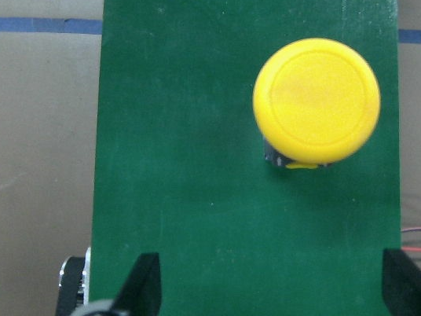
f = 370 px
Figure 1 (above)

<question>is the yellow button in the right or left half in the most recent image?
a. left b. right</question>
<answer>b</answer>
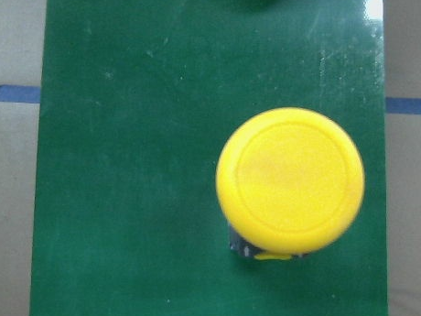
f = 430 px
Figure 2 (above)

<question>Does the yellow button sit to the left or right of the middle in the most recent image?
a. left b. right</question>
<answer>b</answer>
